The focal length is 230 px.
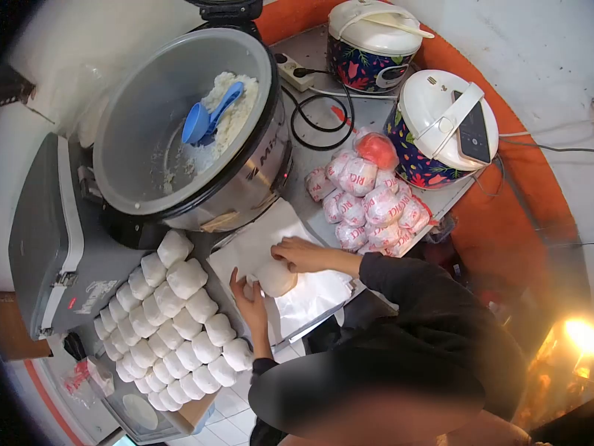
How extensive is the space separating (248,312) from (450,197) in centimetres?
61.3

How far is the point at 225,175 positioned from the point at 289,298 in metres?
0.368

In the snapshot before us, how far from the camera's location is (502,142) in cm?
48.4

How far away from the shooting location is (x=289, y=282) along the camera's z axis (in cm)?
52.3

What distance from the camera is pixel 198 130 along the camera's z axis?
449mm

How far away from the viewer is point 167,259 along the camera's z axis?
1.647 feet

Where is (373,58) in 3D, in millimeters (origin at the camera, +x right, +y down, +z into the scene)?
(175, -403, 429)

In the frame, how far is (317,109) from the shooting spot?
606 mm

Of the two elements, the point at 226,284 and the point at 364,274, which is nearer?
the point at 364,274

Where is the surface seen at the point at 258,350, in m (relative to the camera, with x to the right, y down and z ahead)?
(-0.091, 0.277, 0.441)

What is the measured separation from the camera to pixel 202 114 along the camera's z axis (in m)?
0.432

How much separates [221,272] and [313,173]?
1.104ft

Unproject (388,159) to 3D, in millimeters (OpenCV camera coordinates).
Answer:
(194, -135, 446)

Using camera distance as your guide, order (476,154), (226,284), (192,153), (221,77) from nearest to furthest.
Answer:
(476,154), (221,77), (192,153), (226,284)

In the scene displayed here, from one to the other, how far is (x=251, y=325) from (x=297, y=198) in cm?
32.9

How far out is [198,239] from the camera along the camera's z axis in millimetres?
584

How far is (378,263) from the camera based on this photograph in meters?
0.411

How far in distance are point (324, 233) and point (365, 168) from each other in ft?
0.643

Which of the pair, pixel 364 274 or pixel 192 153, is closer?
pixel 364 274

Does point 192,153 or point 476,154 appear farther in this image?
point 192,153

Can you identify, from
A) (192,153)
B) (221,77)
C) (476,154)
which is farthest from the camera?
(192,153)

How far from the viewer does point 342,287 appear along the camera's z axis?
51.2 centimetres

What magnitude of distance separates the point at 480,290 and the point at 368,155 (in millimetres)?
1295
